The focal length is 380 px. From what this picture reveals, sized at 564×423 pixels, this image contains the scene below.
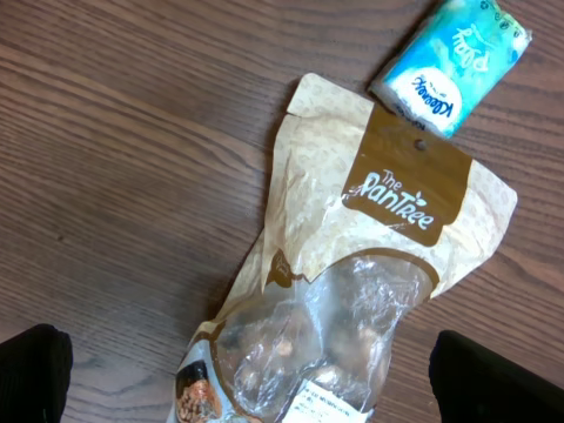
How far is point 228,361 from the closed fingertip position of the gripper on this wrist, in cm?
12.9

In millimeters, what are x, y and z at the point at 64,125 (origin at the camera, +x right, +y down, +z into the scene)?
(-131, -52, 217)

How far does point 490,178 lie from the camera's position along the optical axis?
9.43 inches

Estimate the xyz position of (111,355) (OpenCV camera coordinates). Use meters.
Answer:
(-0.110, 0.093, 0.236)

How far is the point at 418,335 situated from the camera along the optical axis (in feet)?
0.87

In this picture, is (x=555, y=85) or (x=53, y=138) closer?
(x=53, y=138)

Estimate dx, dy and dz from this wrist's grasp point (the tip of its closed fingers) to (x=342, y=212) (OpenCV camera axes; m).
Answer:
(0.041, -0.034, 0.111)

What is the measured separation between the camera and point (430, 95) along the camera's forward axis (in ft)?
0.72

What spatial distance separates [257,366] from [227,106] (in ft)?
0.50

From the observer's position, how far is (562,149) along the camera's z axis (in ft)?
0.87

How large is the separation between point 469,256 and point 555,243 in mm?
84

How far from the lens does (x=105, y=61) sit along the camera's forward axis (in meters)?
0.22

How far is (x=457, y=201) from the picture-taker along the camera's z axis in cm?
22.3

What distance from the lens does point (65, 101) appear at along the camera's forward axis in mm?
215

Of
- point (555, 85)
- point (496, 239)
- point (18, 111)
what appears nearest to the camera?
point (18, 111)

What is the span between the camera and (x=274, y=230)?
22.3cm

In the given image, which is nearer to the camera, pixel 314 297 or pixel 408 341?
pixel 314 297

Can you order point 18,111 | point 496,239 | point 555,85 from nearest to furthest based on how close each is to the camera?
point 18,111, point 496,239, point 555,85

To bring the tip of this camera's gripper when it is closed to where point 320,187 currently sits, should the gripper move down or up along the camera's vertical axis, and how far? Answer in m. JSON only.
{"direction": "up", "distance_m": 0.046}

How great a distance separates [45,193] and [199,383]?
0.14 meters

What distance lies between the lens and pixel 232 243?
0.24m

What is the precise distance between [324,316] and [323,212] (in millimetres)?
62

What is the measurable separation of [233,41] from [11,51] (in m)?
0.13

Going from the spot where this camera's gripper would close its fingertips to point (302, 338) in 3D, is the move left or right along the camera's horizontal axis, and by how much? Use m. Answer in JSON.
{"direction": "right", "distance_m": 0.021}

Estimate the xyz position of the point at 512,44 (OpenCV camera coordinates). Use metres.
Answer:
(0.127, -0.093, 0.222)

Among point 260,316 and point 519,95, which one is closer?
point 260,316

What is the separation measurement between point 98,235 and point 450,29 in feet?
0.77
